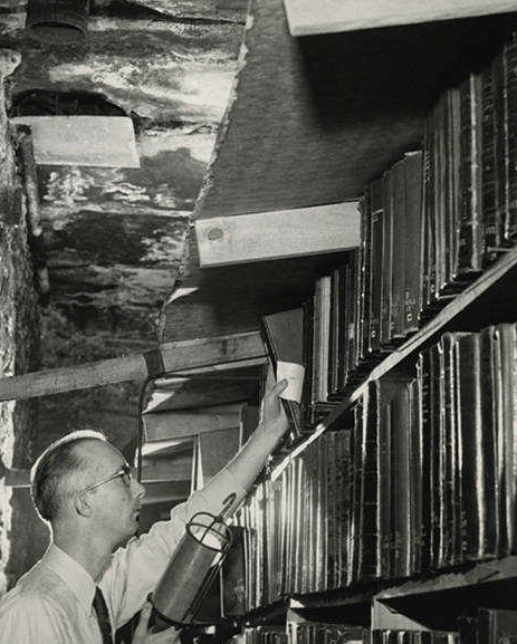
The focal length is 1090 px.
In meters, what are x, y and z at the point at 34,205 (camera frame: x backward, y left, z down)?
(-5.39, 1.12, -0.58)

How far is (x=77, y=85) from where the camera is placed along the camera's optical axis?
4.61 metres

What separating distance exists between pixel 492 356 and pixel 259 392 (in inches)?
105

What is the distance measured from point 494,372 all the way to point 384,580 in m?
0.77

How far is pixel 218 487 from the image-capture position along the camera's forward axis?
315 centimetres

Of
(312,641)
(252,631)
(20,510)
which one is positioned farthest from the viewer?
(20,510)

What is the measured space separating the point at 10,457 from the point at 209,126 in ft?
5.97

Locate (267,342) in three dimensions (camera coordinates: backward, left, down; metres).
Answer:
(-3.36, -0.03, 0.06)

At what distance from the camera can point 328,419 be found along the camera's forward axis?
2.76 m

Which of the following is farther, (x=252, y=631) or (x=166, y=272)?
(x=166, y=272)

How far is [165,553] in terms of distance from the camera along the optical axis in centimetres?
327

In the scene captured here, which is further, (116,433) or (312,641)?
(116,433)

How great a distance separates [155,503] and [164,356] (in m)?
4.35

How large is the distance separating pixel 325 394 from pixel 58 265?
4.00 meters

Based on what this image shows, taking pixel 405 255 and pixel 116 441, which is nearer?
pixel 405 255

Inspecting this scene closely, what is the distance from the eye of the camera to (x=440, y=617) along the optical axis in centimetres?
222

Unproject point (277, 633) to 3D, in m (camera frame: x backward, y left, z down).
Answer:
(-3.17, -0.06, 0.91)

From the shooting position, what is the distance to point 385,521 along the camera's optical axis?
6.86 ft

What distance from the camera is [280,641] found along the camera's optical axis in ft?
10.2

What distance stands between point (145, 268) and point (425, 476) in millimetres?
4816

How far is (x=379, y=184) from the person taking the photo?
241 centimetres

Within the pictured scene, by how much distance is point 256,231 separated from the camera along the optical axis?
256cm

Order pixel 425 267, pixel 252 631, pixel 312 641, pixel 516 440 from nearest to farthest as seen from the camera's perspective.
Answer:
1. pixel 516 440
2. pixel 425 267
3. pixel 312 641
4. pixel 252 631
